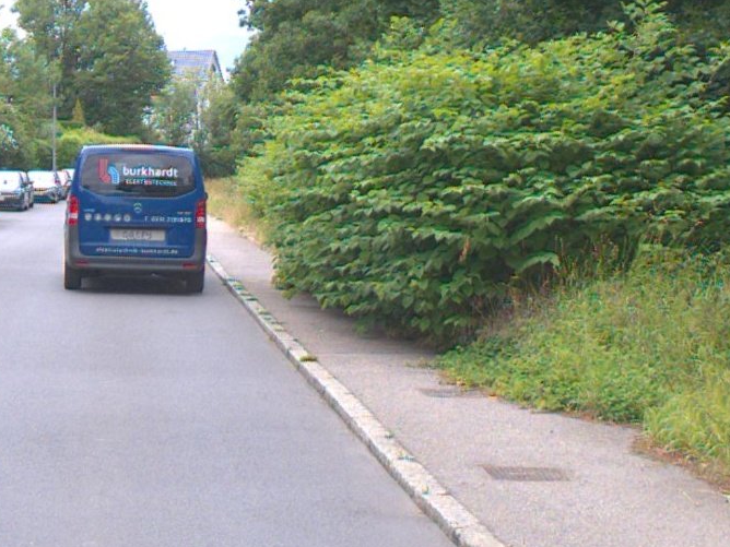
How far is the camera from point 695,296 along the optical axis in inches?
492

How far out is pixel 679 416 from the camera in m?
9.98

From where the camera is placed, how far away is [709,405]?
32.1 feet

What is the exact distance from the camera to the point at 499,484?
28.7 ft

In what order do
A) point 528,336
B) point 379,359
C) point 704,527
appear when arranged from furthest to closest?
1. point 379,359
2. point 528,336
3. point 704,527

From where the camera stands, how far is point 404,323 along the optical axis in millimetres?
16328

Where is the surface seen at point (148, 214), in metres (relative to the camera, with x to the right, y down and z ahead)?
(-2.72, -0.71, 22.03)

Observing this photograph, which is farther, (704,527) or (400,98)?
(400,98)

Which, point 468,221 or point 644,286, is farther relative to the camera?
point 468,221

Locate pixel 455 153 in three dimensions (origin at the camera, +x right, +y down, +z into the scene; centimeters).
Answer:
(72, -93, 1435)

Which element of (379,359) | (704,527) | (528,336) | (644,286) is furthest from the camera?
(379,359)

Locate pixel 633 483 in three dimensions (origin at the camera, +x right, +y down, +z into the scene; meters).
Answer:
(1.31, 0.98, 8.95)

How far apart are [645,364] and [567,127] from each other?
2830mm

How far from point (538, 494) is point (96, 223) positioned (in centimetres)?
1411

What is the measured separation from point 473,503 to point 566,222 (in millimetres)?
6140

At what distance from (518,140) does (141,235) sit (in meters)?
9.02

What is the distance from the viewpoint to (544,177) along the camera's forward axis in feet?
45.6

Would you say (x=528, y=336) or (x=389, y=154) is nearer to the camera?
(x=528, y=336)

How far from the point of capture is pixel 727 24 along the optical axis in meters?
17.2

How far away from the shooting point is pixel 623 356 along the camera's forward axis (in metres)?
11.7

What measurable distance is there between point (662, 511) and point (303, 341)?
806 centimetres

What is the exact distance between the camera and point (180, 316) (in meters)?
19.6

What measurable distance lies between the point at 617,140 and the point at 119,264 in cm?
945
